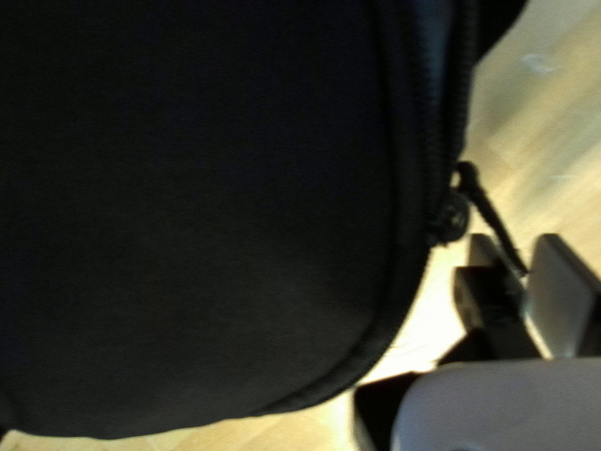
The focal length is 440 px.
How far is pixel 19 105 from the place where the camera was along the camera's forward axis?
0.401 ft

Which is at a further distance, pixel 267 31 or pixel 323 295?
pixel 323 295

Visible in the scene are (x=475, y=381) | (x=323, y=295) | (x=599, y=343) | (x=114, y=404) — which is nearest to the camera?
(x=475, y=381)

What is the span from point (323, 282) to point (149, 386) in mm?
72

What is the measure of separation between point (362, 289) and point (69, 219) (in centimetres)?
8.8

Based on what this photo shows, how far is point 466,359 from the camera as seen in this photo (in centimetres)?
10.4

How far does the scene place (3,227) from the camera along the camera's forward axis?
136mm

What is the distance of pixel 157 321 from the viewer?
142 mm

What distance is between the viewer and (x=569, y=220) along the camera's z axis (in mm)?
174

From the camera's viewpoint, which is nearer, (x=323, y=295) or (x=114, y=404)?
(x=323, y=295)

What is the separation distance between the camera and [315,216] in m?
0.126

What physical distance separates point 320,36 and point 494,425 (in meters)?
0.094

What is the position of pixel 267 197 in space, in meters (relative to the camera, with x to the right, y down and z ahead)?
(-0.009, -0.008, 0.125)

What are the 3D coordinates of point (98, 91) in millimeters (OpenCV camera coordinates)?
(-52, -35, 119)

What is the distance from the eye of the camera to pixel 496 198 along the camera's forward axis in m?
0.181

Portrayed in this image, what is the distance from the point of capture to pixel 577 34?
0.153 meters

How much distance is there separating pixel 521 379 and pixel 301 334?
0.076 meters

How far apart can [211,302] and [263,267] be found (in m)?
0.021

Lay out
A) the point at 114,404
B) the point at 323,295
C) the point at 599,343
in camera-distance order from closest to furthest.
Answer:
the point at 599,343 → the point at 323,295 → the point at 114,404

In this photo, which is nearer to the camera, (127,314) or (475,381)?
(475,381)

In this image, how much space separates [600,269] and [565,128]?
63 millimetres

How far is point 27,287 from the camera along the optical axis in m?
0.142

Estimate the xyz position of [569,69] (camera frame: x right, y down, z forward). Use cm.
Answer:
(10.1, -5.8, 15.7)
